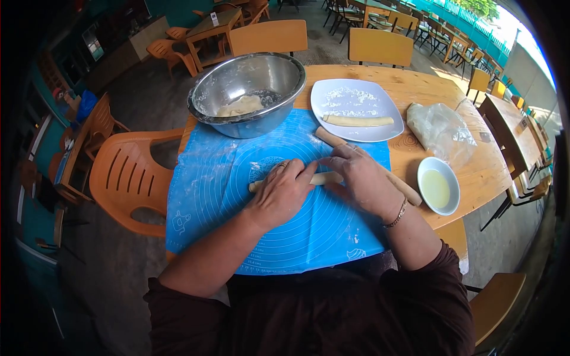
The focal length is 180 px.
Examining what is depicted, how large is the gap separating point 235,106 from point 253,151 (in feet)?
0.39

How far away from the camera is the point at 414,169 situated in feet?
1.14

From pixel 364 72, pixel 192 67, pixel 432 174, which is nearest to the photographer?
pixel 432 174

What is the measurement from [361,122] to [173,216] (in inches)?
18.74

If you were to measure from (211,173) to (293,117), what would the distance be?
9.16 inches

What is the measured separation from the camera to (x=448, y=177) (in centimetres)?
29.4

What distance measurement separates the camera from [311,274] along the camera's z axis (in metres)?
0.36

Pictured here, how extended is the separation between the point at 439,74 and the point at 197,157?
8.960 ft

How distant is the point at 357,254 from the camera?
287 millimetres

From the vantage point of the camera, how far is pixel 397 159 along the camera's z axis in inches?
14.20

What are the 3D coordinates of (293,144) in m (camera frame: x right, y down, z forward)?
(0.012, -0.066, 0.396)

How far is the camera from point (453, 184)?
28.6 cm

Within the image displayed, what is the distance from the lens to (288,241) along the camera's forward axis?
0.30 metres

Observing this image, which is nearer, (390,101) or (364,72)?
(390,101)

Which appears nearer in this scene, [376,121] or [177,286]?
[177,286]

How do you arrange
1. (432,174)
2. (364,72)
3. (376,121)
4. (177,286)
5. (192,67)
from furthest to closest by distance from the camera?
(192,67), (364,72), (376,121), (432,174), (177,286)

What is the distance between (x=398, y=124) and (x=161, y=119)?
1.99 metres

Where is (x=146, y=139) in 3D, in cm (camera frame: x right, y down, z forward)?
(-73.5, -18.3, 72.7)

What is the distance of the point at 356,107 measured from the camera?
0.43 metres

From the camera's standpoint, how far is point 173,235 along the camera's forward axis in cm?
31.3

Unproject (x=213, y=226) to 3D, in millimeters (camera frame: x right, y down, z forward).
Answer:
(-146, 100, 324)

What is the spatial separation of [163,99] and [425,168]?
89.43 inches
